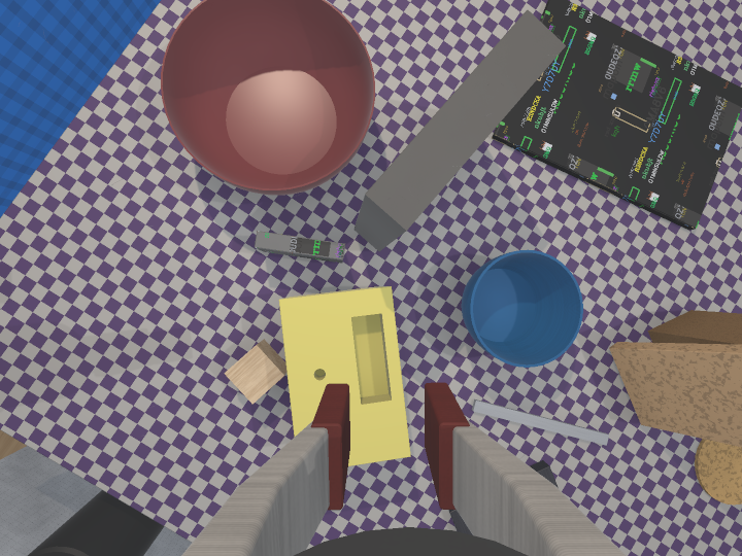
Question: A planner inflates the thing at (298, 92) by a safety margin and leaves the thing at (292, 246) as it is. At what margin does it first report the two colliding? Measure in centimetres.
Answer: about 3.3 cm

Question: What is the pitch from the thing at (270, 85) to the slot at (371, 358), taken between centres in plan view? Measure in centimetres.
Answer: about 24.7 cm

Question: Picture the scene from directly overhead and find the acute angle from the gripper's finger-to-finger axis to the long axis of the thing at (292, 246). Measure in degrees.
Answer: about 9°

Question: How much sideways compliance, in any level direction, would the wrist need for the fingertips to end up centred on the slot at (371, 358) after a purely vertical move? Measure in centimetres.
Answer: about 1.6 cm

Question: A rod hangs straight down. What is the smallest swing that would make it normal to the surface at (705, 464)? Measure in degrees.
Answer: about 0°

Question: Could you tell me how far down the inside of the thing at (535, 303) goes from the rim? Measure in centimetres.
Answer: about 6.0 cm

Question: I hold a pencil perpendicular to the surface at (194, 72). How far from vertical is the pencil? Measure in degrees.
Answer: about 66°

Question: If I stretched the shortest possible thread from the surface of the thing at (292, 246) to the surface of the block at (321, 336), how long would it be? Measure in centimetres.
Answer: about 2.8 cm

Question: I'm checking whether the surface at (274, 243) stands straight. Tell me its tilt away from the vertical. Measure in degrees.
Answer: about 89°

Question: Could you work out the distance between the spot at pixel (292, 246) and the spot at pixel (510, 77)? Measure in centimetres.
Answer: about 21.7 cm

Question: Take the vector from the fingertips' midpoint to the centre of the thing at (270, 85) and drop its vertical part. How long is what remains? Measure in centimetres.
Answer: about 23.2 cm

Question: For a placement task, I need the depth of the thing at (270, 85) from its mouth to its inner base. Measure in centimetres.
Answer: about 7.0 cm

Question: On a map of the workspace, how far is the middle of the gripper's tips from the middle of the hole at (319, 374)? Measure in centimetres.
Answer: about 4.2 cm

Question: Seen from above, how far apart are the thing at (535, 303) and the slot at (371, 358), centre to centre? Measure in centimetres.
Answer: about 15.0 cm

